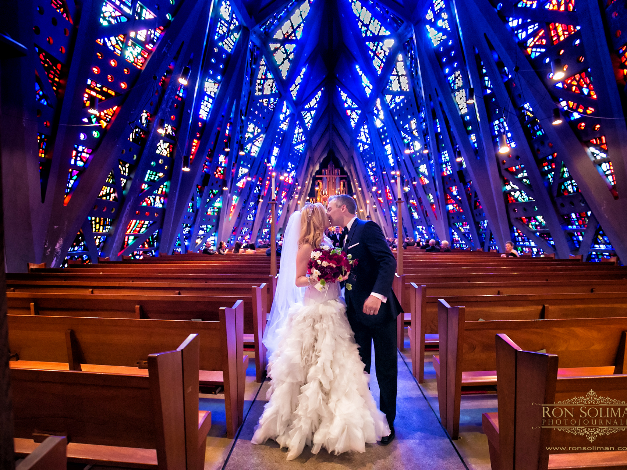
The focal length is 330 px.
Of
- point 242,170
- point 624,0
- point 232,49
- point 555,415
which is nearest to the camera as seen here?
point 555,415

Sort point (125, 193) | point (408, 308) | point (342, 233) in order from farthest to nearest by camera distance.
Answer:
point (125, 193) > point (408, 308) > point (342, 233)

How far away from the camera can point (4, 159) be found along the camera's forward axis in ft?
18.5

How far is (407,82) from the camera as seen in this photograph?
47.7 feet

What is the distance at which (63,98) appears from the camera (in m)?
6.34

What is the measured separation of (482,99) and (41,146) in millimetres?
10985

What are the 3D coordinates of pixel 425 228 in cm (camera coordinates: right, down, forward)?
(555, -30, 1621)

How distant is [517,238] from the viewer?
1021 cm

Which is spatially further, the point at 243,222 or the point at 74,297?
the point at 243,222

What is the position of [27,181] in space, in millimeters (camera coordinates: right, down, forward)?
(-5079, -946, 5874)

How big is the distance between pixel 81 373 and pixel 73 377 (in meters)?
0.07

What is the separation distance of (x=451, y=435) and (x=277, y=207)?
1921cm

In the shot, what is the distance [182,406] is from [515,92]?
10.2 m

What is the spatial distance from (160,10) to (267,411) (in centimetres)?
962

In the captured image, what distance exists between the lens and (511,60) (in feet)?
26.5

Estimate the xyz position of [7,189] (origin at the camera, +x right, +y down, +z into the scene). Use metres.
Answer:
(-5.28, -0.78, 5.72)

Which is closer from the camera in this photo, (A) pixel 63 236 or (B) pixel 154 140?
(A) pixel 63 236

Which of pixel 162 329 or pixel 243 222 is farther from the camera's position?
pixel 243 222

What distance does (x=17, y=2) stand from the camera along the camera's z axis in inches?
211

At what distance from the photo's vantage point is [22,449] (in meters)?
1.50

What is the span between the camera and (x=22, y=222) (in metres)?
5.89

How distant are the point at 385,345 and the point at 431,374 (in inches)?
56.4

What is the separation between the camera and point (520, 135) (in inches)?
335
